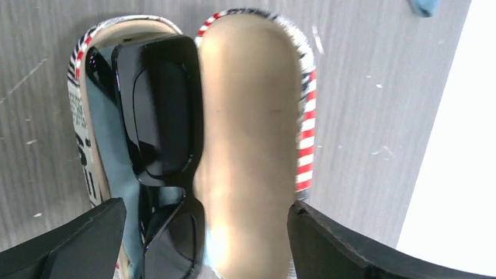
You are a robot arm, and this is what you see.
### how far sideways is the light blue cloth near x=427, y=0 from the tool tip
right 0.214 m

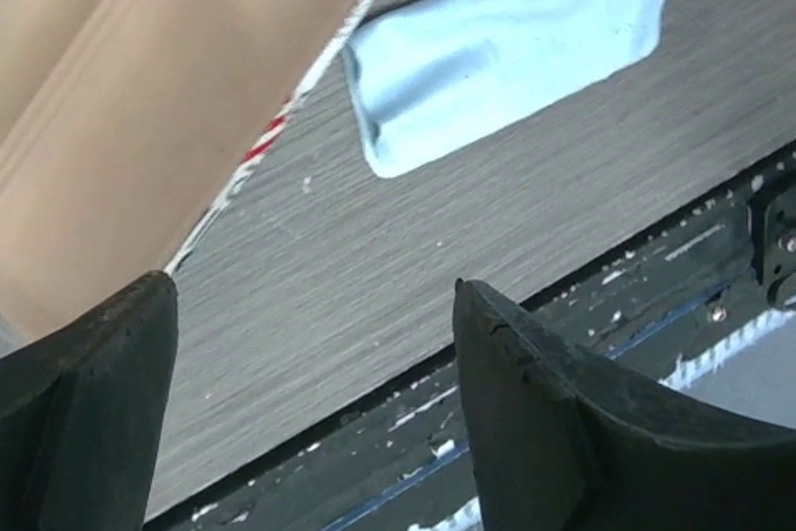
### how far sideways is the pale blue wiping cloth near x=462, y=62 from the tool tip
right 0.054 m

